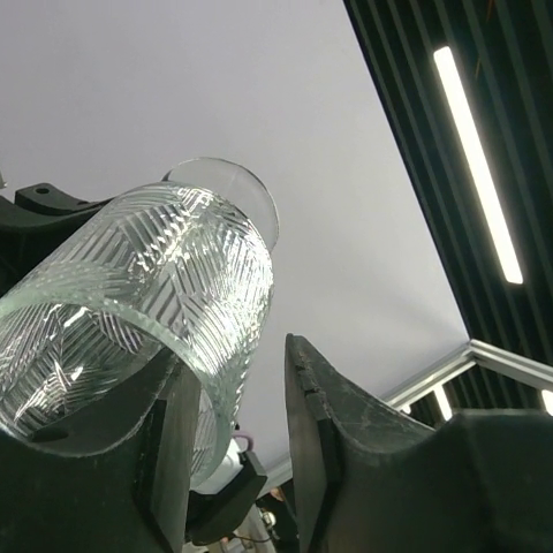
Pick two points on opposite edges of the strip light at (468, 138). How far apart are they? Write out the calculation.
Real size: about 132.1 cm
Endpoints: (440, 48), (515, 283)
Apparent size = sqrt((515 - 440)^2 + (283 - 48)^2) = 247 px
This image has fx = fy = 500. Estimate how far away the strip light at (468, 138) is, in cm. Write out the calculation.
Depth = focal length * real size / apparent size = 500 * 132.1 / 247 = 267.4 cm
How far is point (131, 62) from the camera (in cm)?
73.2
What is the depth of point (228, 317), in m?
0.133
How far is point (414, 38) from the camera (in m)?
2.568
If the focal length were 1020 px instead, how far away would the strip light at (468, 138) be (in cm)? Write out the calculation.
Depth = focal length * real size / apparent size = 1020 * 132.1 / 247 = 545.5 cm
